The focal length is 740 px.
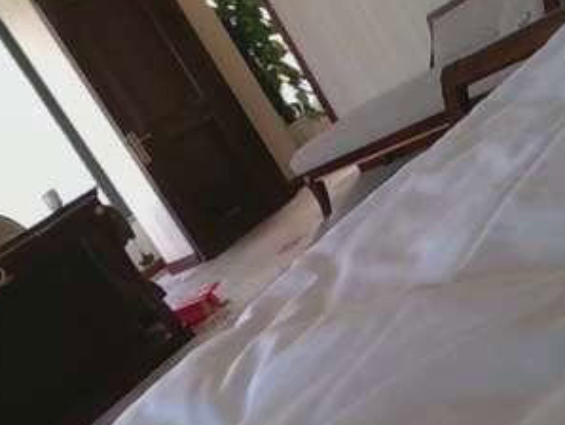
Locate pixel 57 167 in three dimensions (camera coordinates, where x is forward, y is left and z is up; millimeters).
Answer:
(5350, 1609, 312)

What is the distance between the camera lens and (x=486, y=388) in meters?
0.283

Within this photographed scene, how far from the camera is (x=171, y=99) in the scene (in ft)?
16.447

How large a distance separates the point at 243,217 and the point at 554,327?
15.828ft

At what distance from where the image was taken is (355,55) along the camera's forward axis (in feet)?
14.222

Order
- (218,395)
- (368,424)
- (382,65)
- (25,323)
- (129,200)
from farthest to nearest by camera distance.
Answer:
(129,200), (382,65), (25,323), (218,395), (368,424)

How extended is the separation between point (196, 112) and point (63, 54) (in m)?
0.923

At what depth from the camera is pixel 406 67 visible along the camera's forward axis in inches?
163.62

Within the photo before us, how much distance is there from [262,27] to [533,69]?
443.3 centimetres

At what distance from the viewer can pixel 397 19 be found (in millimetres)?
4061

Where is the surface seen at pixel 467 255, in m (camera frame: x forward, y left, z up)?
(0.425, -0.105, -0.025)

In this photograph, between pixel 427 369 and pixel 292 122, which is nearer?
pixel 427 369

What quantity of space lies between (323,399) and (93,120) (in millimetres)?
4750

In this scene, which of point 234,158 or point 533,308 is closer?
point 533,308

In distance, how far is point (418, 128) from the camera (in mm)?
3390

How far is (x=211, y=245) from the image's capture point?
4942 millimetres

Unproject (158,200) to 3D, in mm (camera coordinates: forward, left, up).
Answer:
(4884, 812, 73)

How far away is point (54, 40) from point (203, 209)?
4.600 ft

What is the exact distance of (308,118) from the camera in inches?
211.80

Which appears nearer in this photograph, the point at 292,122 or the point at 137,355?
the point at 137,355

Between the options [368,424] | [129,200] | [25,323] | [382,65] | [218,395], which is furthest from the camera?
[129,200]

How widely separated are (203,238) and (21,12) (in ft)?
5.967

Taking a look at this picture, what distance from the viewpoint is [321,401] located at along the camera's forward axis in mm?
346
